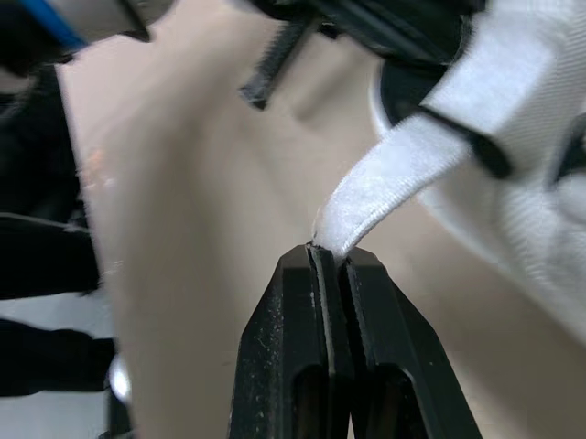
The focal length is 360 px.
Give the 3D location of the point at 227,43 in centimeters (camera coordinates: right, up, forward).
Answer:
(-4.3, 11.4, 22.8)

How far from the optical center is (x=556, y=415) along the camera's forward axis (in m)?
0.089

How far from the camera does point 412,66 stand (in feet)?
0.375

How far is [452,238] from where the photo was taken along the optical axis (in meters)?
0.115

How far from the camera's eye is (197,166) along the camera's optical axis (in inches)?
7.72

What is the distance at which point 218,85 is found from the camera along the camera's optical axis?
0.706 feet

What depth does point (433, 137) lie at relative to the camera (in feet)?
0.243

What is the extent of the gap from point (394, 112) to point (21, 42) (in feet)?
0.576

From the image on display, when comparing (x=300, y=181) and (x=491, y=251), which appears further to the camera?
(x=300, y=181)

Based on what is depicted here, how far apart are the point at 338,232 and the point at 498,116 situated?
0.041 meters

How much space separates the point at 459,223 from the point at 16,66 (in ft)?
0.707

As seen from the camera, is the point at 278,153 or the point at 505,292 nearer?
the point at 505,292

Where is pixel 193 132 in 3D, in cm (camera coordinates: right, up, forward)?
(-6.0, 5.3, 21.0)

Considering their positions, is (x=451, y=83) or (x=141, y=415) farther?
(x=141, y=415)

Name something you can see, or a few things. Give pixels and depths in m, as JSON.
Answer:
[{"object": "white strap", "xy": [395, 173], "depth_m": 0.075}]

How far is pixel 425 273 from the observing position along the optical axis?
11.7cm

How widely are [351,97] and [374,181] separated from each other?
0.323ft

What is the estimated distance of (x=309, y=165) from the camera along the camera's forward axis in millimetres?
159
